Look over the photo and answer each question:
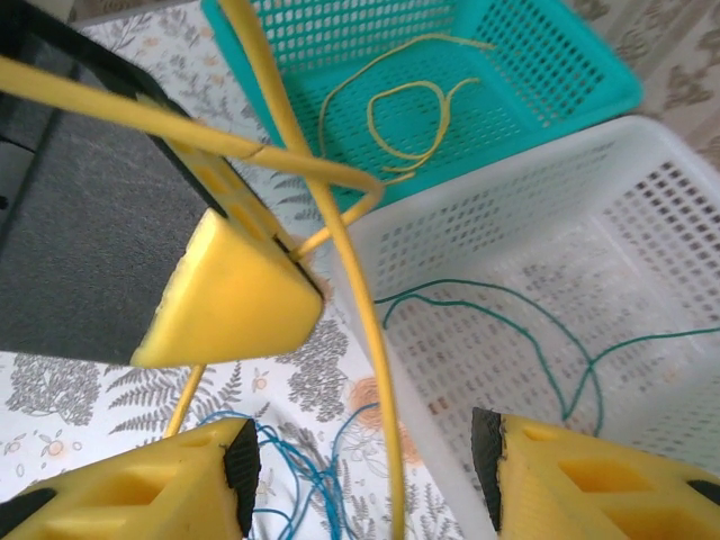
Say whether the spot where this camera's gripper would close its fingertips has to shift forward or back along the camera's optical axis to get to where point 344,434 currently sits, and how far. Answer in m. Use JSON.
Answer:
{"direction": "forward", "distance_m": 0.242}

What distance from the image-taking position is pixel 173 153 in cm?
8.3

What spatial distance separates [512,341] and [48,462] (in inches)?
14.37

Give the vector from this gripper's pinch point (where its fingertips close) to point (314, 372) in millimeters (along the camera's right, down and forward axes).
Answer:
(-40, 47, 259)

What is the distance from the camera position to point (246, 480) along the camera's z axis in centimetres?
8.6

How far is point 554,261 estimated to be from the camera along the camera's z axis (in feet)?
1.426

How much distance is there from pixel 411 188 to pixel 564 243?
0.717 feet

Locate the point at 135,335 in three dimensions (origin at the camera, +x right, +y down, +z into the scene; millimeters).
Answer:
(-44, 13, 84)

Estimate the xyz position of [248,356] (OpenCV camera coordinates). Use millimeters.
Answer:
(-26, 19, 99)

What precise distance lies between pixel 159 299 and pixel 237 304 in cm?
1.5

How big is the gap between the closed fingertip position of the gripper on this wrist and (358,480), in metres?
0.260

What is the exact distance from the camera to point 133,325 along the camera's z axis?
0.084 m

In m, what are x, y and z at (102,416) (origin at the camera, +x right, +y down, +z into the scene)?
(-0.188, 0.106, 0.314)

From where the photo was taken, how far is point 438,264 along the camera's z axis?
1.278 feet

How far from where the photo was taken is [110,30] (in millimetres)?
479

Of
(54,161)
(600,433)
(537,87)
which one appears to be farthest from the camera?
(537,87)

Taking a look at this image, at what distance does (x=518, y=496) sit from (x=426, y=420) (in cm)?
18.1

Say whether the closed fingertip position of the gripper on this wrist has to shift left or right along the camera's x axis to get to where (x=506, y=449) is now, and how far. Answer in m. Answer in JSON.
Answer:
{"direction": "right", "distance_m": 0.024}

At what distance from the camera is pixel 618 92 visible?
42.1 centimetres

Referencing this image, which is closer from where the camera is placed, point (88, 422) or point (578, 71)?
point (88, 422)

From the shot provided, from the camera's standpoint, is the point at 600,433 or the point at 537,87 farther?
the point at 537,87

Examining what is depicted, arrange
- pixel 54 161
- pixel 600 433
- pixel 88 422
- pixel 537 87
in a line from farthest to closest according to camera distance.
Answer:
pixel 537 87 → pixel 600 433 → pixel 88 422 → pixel 54 161

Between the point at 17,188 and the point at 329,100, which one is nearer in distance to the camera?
the point at 17,188

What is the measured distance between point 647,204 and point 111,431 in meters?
0.499

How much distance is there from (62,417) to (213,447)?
0.309 meters

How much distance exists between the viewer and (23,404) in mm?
309

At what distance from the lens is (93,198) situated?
7.9 centimetres
